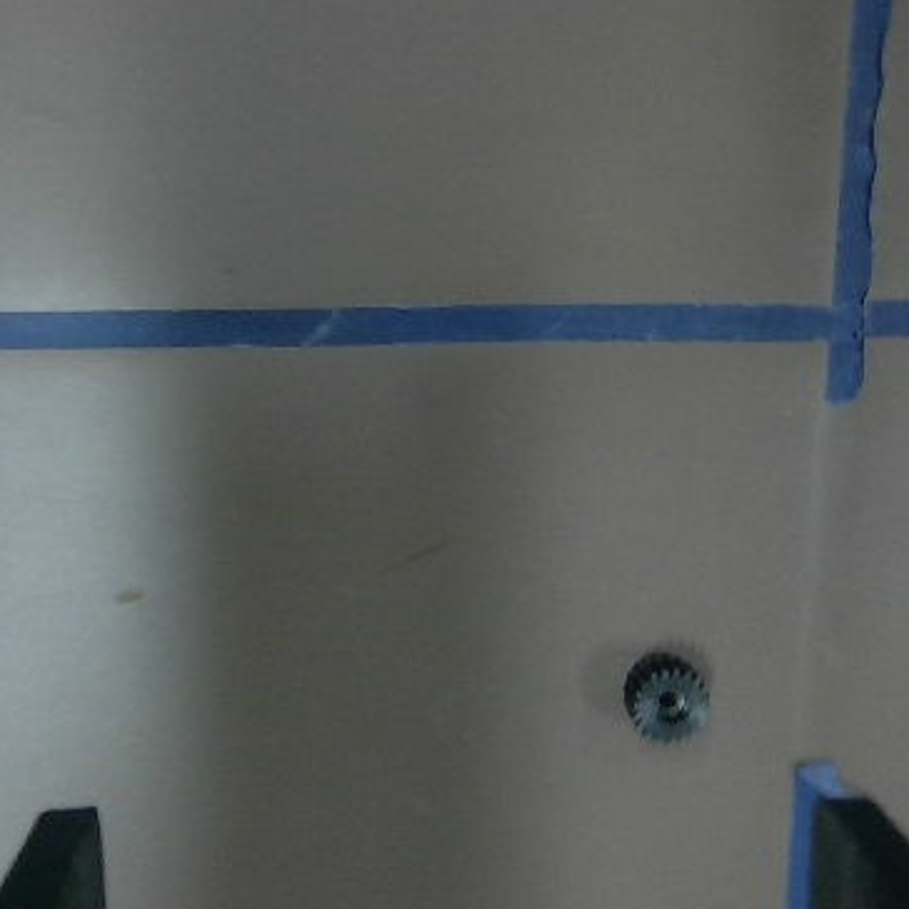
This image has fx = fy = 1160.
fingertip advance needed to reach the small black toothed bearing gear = 113 mm.
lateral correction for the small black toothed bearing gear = Right: 61 mm.
